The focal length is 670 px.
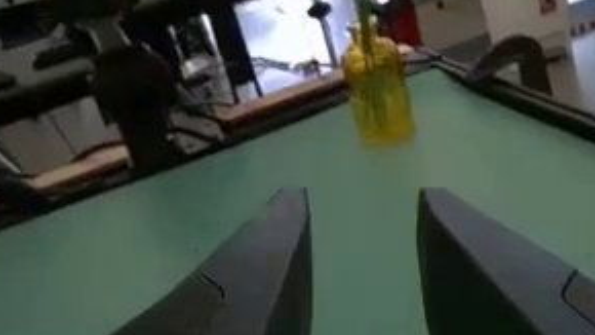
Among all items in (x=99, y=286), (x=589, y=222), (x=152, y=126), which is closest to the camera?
(x=589, y=222)

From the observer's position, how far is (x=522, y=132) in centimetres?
63.2

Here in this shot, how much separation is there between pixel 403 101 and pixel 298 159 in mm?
128

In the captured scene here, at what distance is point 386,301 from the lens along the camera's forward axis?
18.30 inches

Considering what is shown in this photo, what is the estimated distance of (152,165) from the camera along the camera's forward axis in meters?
0.782

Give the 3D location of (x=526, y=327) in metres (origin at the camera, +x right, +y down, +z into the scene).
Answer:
(0.022, 0.015, 0.065)

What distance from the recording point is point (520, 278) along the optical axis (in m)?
0.073

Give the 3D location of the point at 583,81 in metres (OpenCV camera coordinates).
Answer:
(1.231, -0.373, 2.810)

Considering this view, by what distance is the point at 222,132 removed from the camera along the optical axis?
32.20 inches

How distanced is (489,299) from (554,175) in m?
0.512

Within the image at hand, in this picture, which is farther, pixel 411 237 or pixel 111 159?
pixel 111 159

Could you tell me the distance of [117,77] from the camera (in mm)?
722

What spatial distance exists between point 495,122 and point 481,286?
62.6 cm

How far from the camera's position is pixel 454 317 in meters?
0.087

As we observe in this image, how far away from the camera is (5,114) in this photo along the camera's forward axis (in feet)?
3.979

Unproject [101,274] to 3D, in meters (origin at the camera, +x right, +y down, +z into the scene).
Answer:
(-0.175, 0.094, 0.608)

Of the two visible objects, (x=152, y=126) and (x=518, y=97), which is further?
(x=152, y=126)

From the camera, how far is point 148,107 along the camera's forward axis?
76.3 centimetres

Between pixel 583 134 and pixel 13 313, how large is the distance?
524mm

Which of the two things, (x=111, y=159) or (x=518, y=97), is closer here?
(x=518, y=97)

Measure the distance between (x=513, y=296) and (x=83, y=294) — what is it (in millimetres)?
566

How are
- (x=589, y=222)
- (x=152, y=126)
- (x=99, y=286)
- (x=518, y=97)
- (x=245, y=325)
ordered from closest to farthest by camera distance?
1. (x=245, y=325)
2. (x=589, y=222)
3. (x=99, y=286)
4. (x=518, y=97)
5. (x=152, y=126)

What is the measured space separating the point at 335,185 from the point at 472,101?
201 mm
